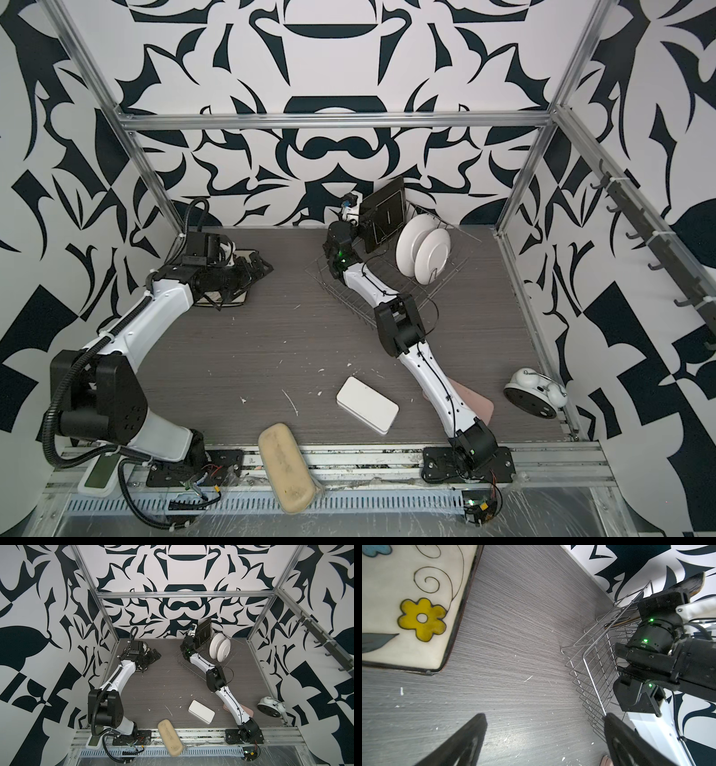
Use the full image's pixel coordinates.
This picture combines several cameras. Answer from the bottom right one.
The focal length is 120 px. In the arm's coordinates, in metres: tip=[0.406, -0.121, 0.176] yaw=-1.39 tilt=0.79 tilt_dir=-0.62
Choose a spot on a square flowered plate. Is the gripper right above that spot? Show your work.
Square flowered plate: at (410, 612)
Where the gripper would land: (489, 684)
Gap right in the image ≈ -0.100 m
Gap up in the image ≈ 0.099 m
Image right, in the arm's axes = (cos(yaw), sin(yaw)) = (cos(-1.39), sin(-1.39)) = (0.180, -0.984)
Image up, in the arm's axes = (-sin(yaw), cos(yaw)) = (0.984, 0.180)
Move = gap right × image right + gap up × image up = -0.100 × (0.180, -0.984) + 0.099 × (0.984, 0.180) = (0.079, 0.116) m
Target = tip + move = (0.406, -0.121) + (0.079, 0.116) = (0.485, -0.005) m
Distance to move = √(0.079² + 0.116²) = 0.140 m
Lined up (within 0.02 m)? 0.140 ≥ 0.02, so no
